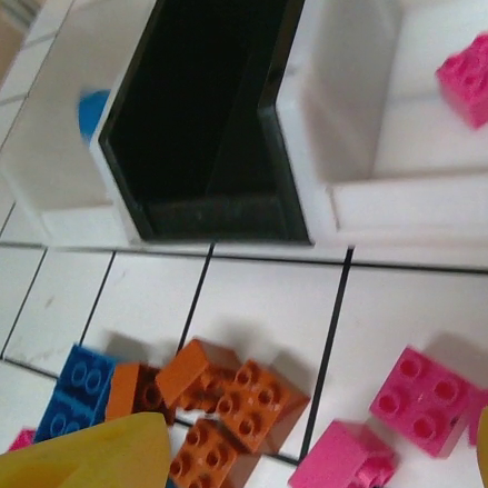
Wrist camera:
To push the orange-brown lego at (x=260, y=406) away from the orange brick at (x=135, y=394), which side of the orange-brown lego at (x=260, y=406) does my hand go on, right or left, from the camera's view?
left
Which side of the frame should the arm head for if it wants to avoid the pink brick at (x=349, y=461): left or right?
left
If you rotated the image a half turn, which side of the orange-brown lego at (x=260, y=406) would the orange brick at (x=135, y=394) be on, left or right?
right
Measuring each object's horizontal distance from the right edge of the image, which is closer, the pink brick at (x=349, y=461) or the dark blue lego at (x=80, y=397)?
the pink brick
